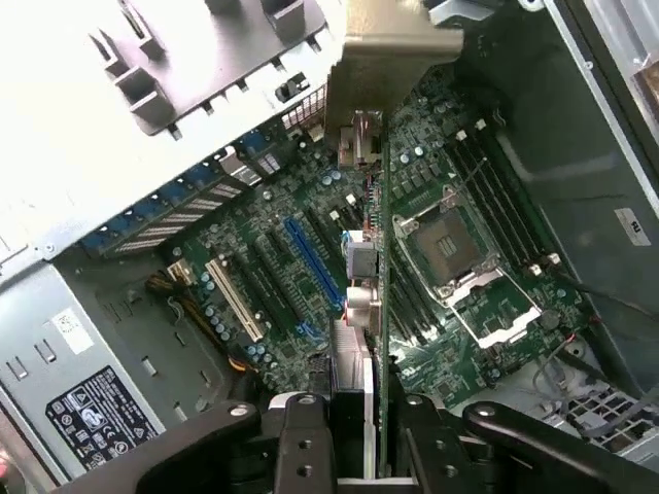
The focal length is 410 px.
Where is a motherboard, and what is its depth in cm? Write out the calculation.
Pixel: (262, 262)
Edge pixels: (215, 336), (520, 186)
Apparent size = sqrt((520 - 215)^2 + (336 - 186)^2) = 340 px
True size: about 32.6 cm
Distance from the camera = focal length * true size / apparent size = 410 * 32.6 / 340 = 39.3 cm
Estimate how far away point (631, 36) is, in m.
0.230
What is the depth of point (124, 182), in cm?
23.0
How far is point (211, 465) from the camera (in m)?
0.092
